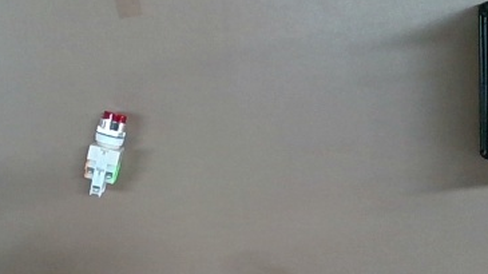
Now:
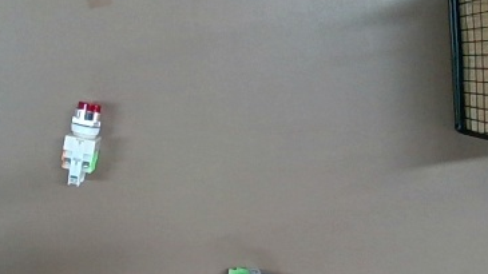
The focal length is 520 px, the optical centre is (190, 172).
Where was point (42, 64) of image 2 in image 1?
[68, 72]
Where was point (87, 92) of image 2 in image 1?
[113, 102]
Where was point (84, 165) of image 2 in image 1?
[107, 175]
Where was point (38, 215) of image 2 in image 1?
[56, 224]
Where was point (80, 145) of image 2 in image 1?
[104, 155]
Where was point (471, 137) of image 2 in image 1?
out of view
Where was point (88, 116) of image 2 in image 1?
[114, 127]
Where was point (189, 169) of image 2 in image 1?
[211, 183]
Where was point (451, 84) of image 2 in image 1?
[478, 109]
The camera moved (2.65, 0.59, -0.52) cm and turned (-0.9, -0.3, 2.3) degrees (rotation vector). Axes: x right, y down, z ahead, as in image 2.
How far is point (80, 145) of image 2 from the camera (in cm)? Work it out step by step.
Same point in image 1: (104, 155)
Lens distortion: small
With the camera's turn undone = (104, 155) rotated by (0.9, 0.3, -2.3) degrees = (106, 150)
Disparity in x = 106 - 80 = 26 px
Pixels from centre = 106 - 190 = -84 px
Depth = (focal length * move right - pixels from centre * move ahead) / disparity = (520 * 2.65 - (-84) * (-0.52)) / 26 = (1378 - 43.68) / 26 = 1334.32 / 26 = 51.3 cm
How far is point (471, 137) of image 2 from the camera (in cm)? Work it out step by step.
Same point in image 1: out of view, so can't triangulate
Depth: about 54.3 cm
